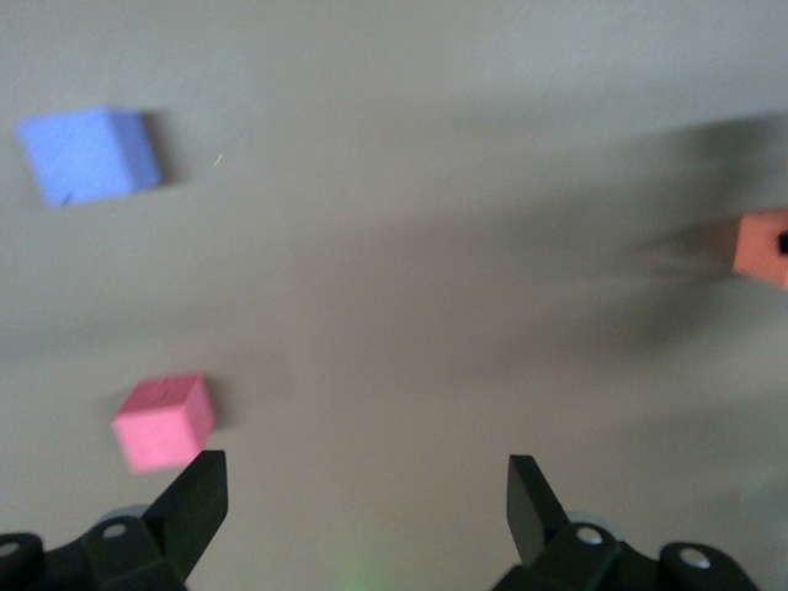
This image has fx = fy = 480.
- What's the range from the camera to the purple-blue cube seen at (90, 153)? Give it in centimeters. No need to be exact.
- 33cm
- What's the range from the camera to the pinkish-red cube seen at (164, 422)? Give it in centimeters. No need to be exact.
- 42cm
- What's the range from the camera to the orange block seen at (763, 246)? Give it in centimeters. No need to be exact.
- 46cm
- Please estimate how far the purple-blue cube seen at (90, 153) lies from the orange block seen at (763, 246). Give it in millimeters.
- 588mm
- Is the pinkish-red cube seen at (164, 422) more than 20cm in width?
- no
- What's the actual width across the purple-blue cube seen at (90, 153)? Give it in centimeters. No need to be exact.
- 6cm
